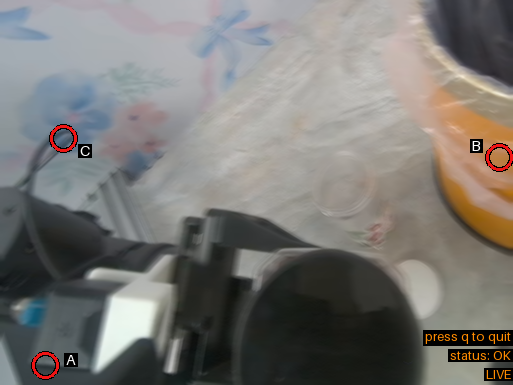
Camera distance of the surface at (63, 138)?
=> 71.8 centimeters
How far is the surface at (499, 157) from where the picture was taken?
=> 20.7 centimeters
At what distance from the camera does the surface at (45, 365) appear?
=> 18.6 centimeters
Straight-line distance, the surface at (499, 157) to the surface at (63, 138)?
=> 71.7 centimeters
